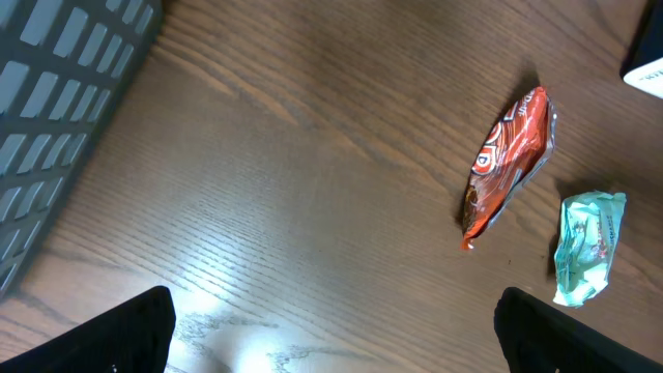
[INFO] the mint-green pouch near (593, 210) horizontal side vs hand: Right.
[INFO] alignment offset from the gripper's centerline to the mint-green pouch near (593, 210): Right: 0.24m / down: 0.08m.
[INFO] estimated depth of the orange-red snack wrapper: 0.31m.
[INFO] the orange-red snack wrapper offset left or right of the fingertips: Right: 0.17m.
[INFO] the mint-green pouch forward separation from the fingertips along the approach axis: 0.20m.
